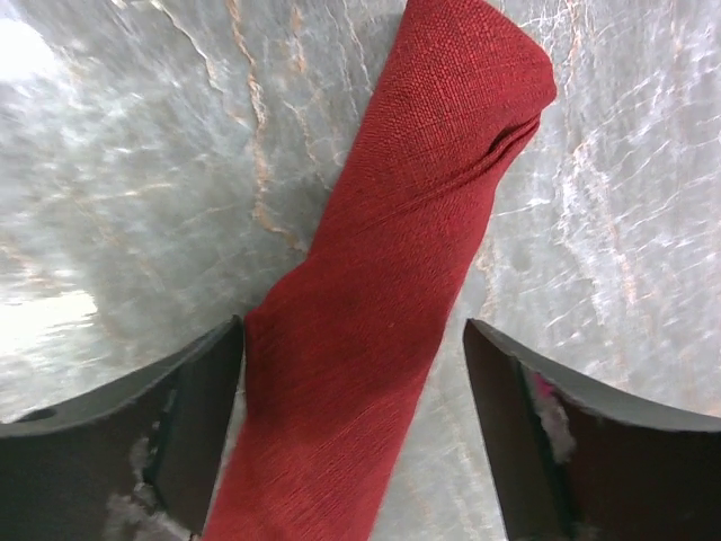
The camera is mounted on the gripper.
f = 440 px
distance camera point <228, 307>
15.3 centimetres, roughly.
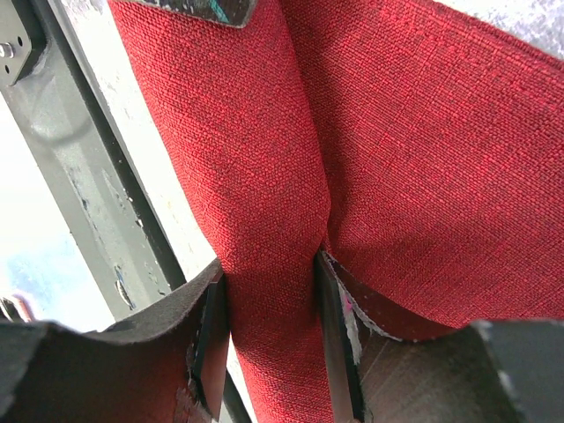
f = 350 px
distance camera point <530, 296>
10.8 centimetres, roughly.
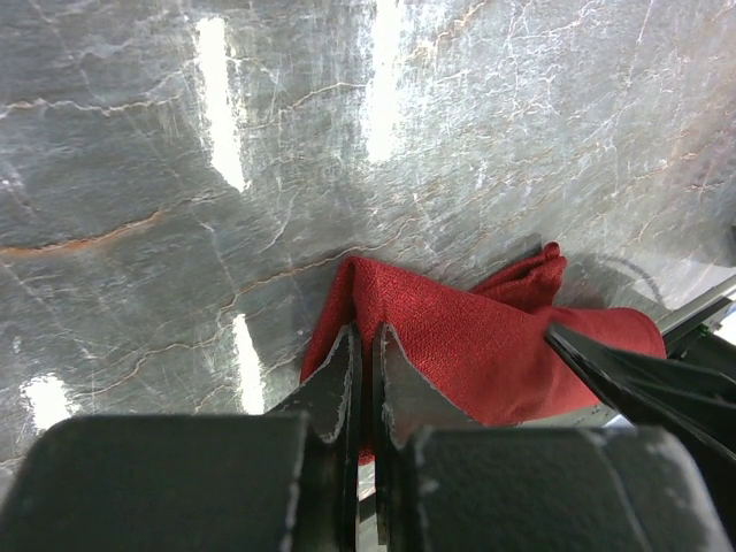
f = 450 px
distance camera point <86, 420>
3.4 centimetres, roughly.
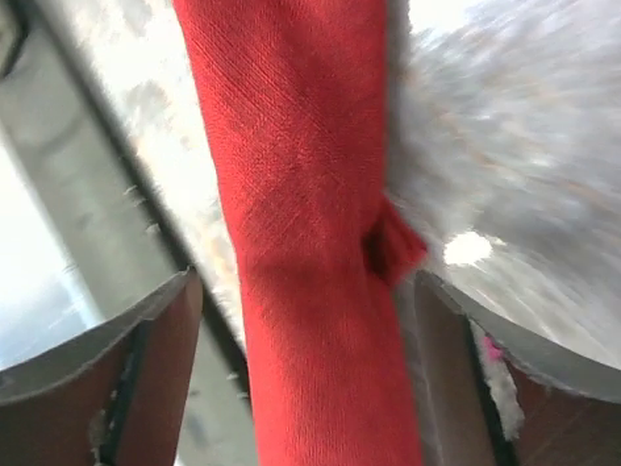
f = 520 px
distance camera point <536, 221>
14.6 centimetres, roughly.
